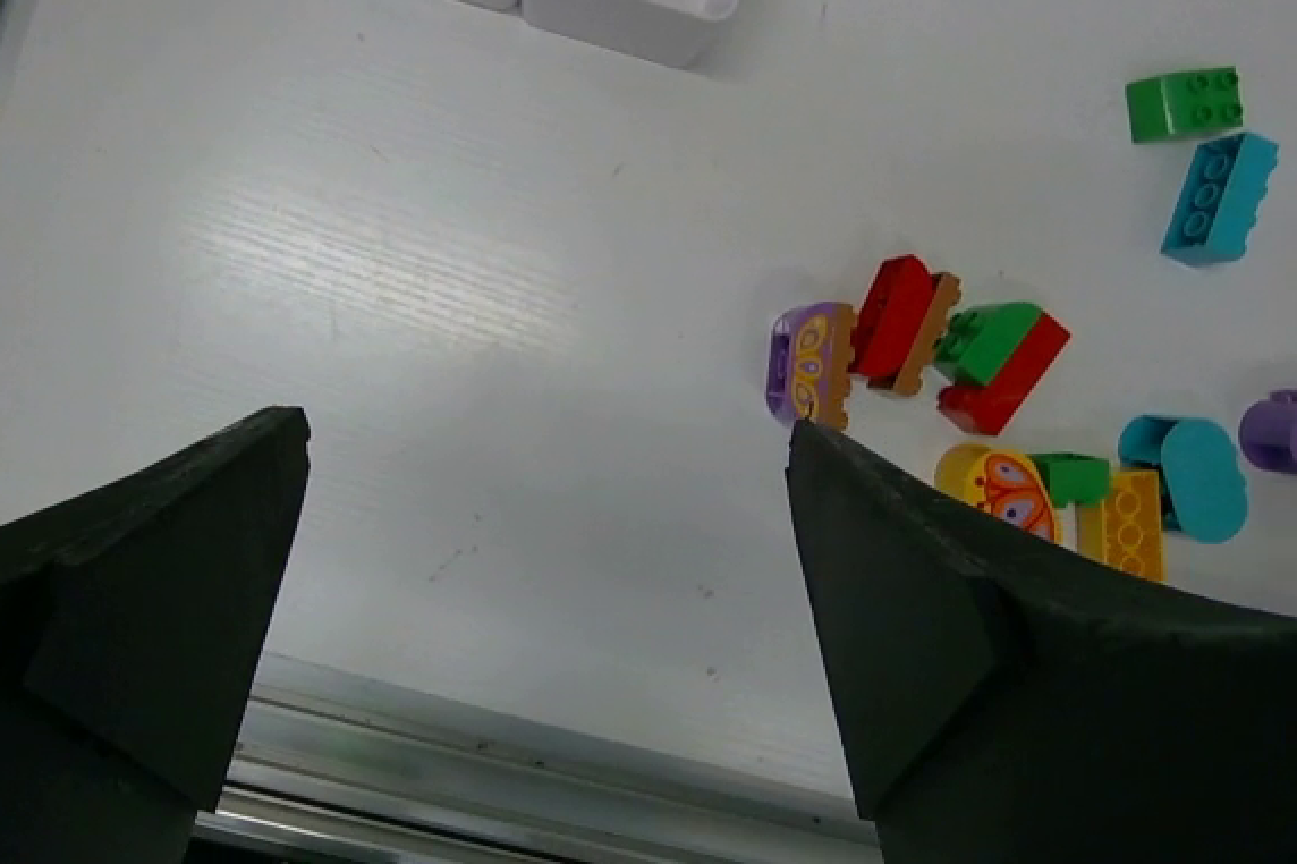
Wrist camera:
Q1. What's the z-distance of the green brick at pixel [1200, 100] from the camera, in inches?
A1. Around 17.7 in

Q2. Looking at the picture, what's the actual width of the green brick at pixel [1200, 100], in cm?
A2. Around 3.4 cm

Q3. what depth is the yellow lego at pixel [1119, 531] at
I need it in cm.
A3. Around 44.0 cm

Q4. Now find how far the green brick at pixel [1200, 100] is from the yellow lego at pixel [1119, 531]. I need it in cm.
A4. Around 22.3 cm

